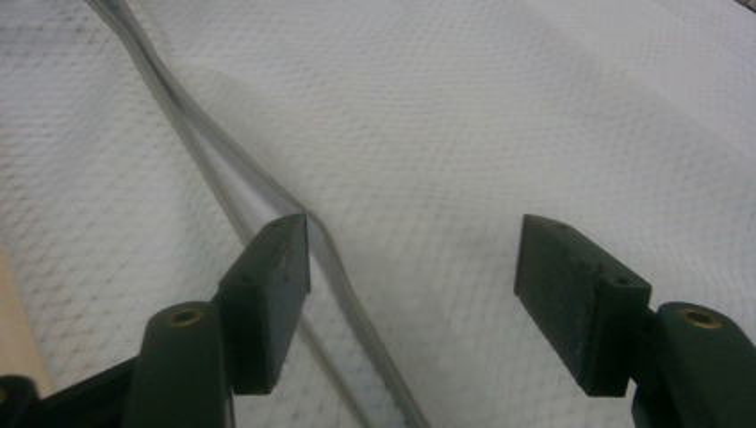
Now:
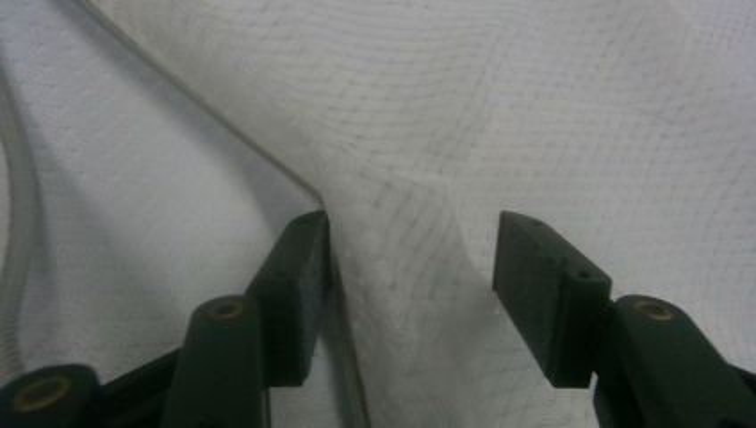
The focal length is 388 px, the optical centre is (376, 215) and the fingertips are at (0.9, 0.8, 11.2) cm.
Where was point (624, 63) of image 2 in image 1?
[566, 86]
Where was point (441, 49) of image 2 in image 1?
[426, 98]
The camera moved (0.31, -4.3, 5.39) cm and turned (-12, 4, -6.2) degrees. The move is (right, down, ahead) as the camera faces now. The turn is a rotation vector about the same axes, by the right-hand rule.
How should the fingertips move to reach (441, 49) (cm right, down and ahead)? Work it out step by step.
In image 1: (426, 98)
Lens distortion: small
Without the rotation = (426, 98) rotated by (12, -4, 6.2) degrees = (420, 9)
Parallax in y = 9 − 49 = -40 px
Pixels from centre = 9 − 215 = -206 px
Depth = (focal length × move down − pixels from centre × move ahead) / parallax = (388 × (-4.3) − (-206) × 5.39) / (-40) = (-1668.4 − (-1110.34)) / (-40) = -558.06 / (-40) = 14.0 cm
Right of the camera = (x − centre x) × depth / focal length = (441 − 376) × 14.0 / 388 = 2.3 cm
Down from the camera = (y − centre y) × depth / focal length = (49 − 215) × 14.0 / 388 = -6.0 cm
From the fingertips = (right, down, depth) − fingertips = (2.3, -6.0, 14.0) − (0.9, 0.8, 11.2) = (1.4, -6.8, 2.8) cm
Between the fingers? no
